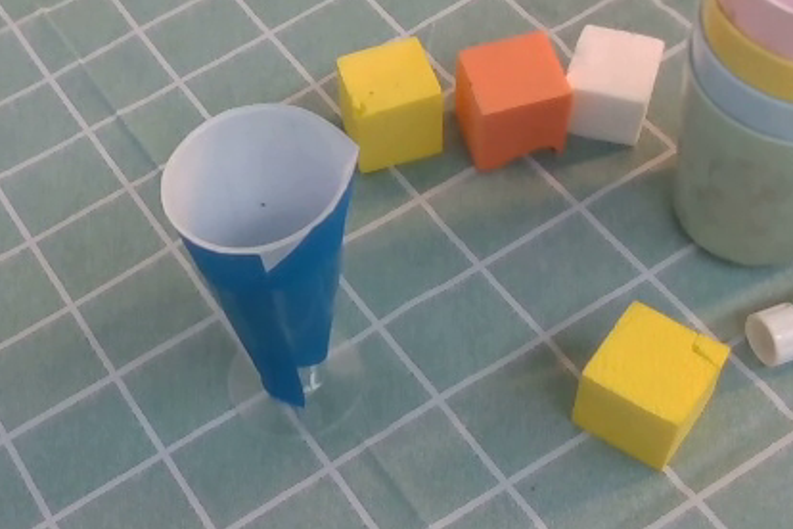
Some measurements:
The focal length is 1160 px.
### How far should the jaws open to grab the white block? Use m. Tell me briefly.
About 0.032 meters, judging by the image.

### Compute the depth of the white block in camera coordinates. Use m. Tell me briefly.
0.458 meters from the camera.

